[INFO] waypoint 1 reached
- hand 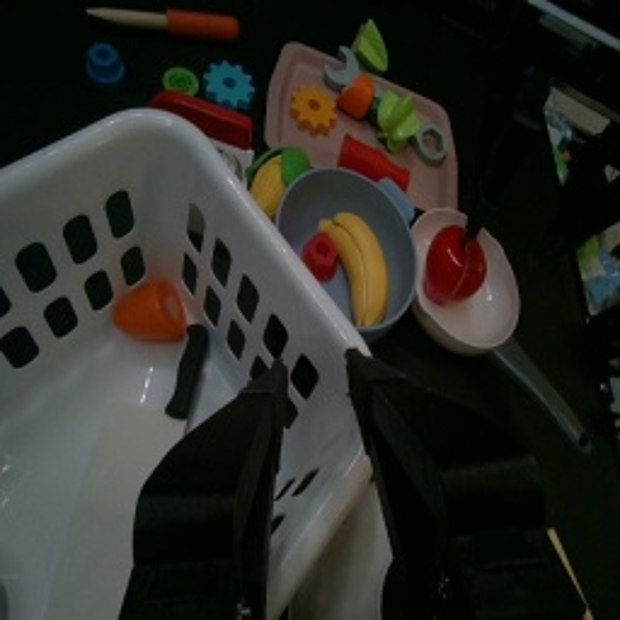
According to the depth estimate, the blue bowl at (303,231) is 14.0 inches from the camera.
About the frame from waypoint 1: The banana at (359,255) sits 13.3 inches from the camera.
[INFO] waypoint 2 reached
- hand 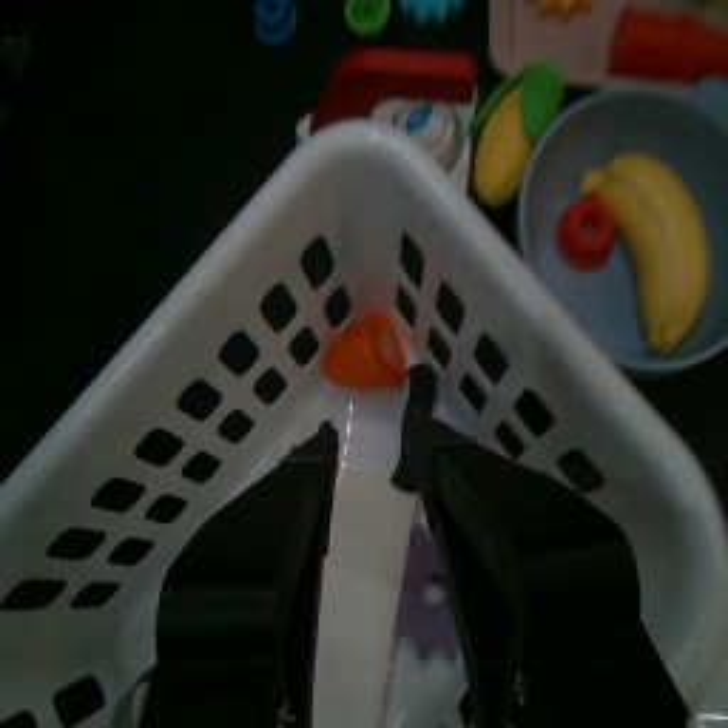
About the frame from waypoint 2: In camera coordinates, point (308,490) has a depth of 3.9 inches.
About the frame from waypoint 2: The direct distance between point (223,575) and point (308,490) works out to 1.2 inches.
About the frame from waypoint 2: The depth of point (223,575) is 2.9 inches.
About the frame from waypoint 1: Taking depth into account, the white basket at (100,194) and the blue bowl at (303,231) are 7.2 inches apart.
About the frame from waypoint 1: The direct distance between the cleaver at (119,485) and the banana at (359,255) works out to 9.0 inches.
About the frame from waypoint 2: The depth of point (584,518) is 3.1 inches.
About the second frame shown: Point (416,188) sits 7.2 inches from the camera.
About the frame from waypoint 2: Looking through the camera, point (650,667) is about 2.6 inches away.
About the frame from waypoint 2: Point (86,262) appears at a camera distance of 13.0 inches.
